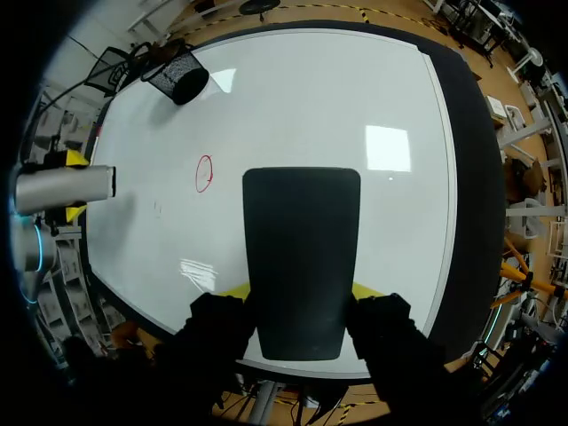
For this image, determine the depth of the flat black rectangular eraser at <302, 240>. Use cm. Digits only.
7.9

For this image, determine the depth of the spot at <323, 272>. Use cm. Digits only.
8.1

For this image, determine the depth of the spot at <148, 158>. Use cm. Digits only.
24.9

For this image, determine the depth of the spot at <352, 297>. Use cm. Digits only.
8.6

For this image, determine the depth of the spot at <140, 183>. Use cm. Digits only.
25.0

For this image, determine the depth of the spot at <352, 86>. Use cm. Digits only.
20.6

